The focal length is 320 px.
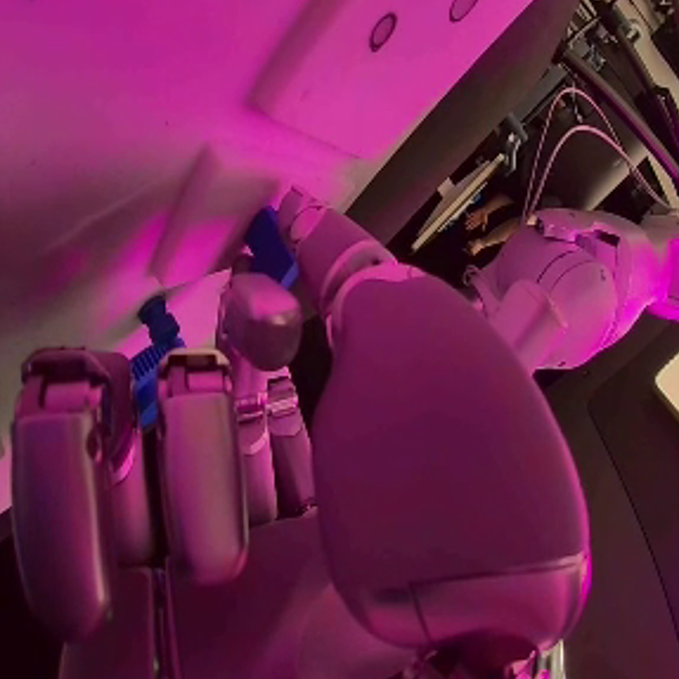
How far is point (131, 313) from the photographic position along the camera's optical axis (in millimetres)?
120

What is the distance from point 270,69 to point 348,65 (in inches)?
1.10

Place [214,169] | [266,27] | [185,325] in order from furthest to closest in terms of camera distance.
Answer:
[185,325] > [214,169] > [266,27]

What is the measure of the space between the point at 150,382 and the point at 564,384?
3.526 meters

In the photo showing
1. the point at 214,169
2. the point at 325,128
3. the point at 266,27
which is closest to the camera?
the point at 266,27

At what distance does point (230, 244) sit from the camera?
13.0 centimetres

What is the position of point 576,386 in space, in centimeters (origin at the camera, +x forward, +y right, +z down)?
(255.9, 224.2, 37.0)

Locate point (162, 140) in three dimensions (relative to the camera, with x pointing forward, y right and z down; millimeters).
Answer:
(72, -48, -43)

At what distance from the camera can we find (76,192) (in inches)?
2.37

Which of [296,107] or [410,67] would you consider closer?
[296,107]

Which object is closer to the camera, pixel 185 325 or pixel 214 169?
pixel 214 169

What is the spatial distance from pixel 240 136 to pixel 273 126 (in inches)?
0.55

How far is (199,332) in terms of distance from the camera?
203 millimetres

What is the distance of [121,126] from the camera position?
0.192 ft

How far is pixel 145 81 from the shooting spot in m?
0.055

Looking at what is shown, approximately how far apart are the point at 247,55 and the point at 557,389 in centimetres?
357.7

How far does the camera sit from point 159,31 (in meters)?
0.048

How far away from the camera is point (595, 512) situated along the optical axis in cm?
152.8

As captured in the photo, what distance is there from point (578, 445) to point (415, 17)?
109.93 inches

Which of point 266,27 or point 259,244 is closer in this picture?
point 266,27

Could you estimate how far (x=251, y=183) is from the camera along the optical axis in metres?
0.108

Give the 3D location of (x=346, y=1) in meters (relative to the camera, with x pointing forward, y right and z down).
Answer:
(0.069, 0.003, -0.074)

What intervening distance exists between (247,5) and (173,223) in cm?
6.2
